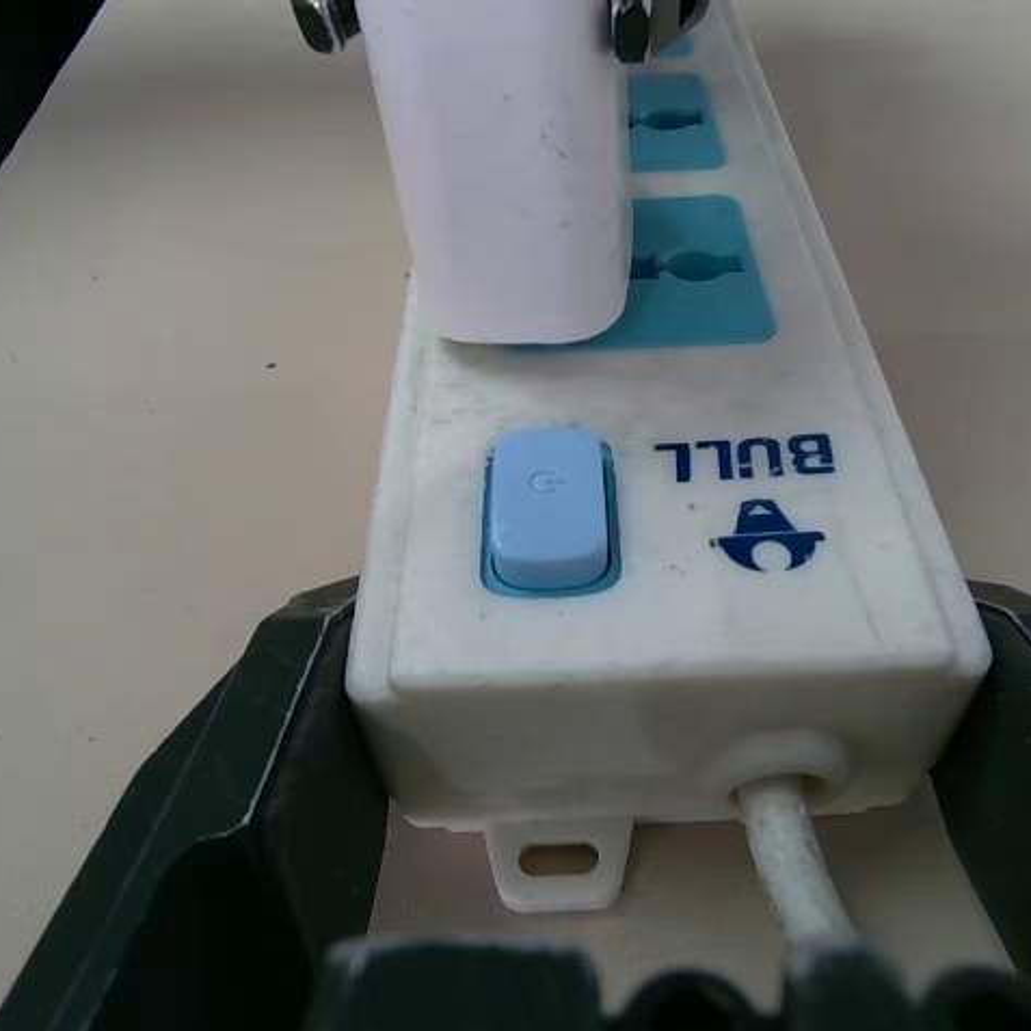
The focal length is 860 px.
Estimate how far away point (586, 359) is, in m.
0.098
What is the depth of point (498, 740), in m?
0.076
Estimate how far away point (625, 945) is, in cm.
9.7
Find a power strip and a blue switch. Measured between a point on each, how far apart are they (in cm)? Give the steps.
Power strip: at (664, 582), depth ≈ 7.8 cm
Blue switch: at (550, 502), depth ≈ 8.0 cm
Difference across the image ≈ 1.3 cm
Depth difference = 8.0 − 7.8 = 0.2 cm
Distance = √(difference across the image² + depth difference²) = √(1.3² + 0.2²) = 1.3 cm
